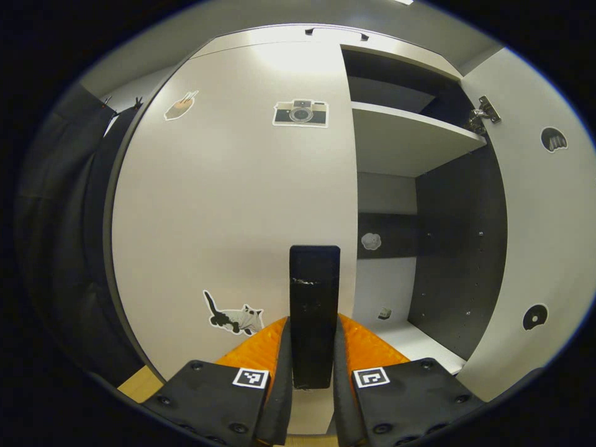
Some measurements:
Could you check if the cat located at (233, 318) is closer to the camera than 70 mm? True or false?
false
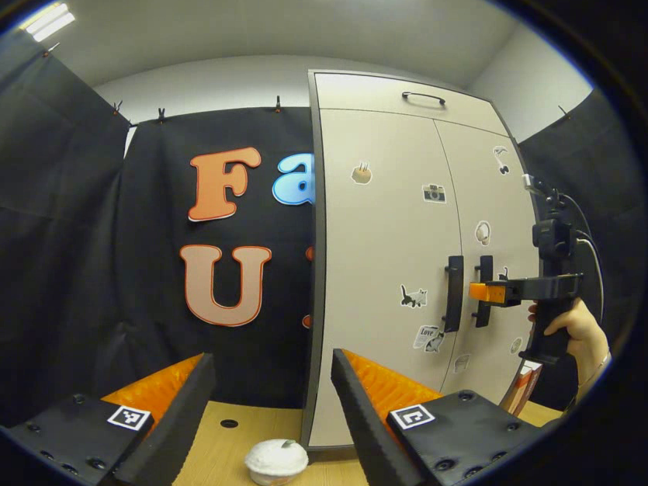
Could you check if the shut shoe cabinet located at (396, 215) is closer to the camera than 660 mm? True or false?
true
